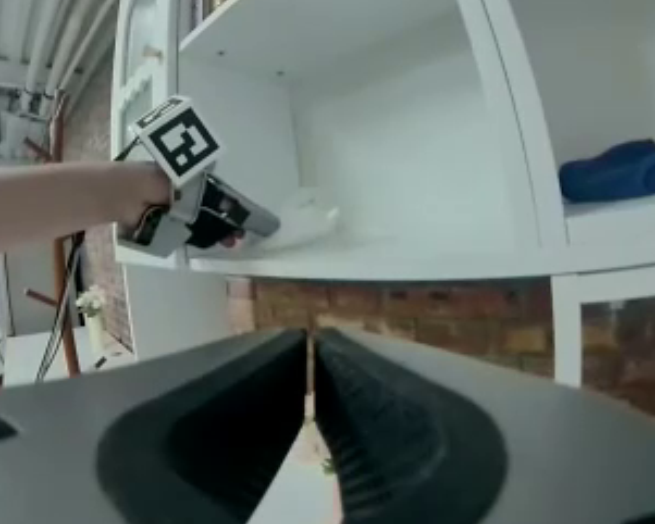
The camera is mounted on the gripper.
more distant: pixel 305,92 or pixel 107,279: Pixel 107,279
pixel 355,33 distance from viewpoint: 0.403 m
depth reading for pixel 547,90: 0.319 m
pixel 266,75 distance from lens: 0.508 m
